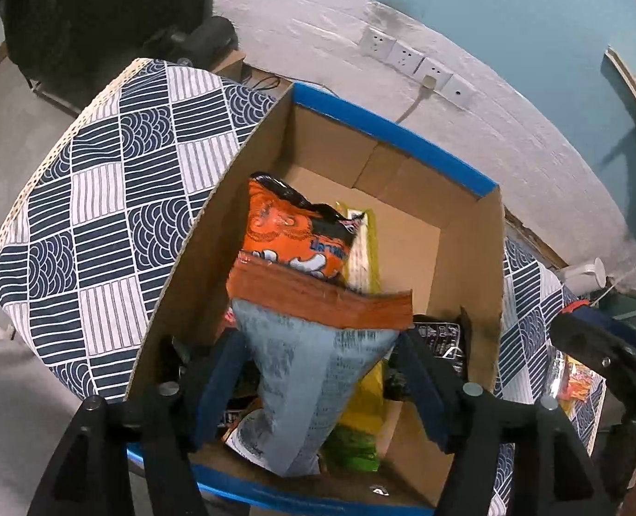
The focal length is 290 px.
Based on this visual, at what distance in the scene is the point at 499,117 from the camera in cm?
61.2

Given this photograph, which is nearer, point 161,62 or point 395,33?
point 161,62

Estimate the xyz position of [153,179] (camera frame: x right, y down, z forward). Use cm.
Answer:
(-18.9, -9.0, 28.0)

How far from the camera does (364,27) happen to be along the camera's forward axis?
55.9 cm

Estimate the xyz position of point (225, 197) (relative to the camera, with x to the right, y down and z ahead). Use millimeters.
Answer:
(-65, -43, 189)

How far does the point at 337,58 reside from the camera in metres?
0.683

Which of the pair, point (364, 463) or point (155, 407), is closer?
point (155, 407)

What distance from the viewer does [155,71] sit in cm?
30.0

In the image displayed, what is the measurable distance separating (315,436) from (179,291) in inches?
4.56

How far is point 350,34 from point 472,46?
32.7 centimetres

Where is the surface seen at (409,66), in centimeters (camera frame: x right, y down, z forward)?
(24.9, -52.3, 61.9)

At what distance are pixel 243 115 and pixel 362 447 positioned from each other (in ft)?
1.248

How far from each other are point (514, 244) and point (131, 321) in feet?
1.624

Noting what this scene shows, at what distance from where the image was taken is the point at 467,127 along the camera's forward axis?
2.295ft

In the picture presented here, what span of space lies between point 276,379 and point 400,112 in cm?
86.7

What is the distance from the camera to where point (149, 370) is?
13.6 cm

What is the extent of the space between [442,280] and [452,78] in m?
0.629

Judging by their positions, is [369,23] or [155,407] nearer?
[155,407]

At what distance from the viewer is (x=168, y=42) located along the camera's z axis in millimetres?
551

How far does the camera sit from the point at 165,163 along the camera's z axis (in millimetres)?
287

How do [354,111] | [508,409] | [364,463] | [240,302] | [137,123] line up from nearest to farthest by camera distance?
1. [508,409]
2. [240,302]
3. [364,463]
4. [354,111]
5. [137,123]

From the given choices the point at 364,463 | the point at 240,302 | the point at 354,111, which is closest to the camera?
the point at 240,302

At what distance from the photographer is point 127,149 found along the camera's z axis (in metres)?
0.276
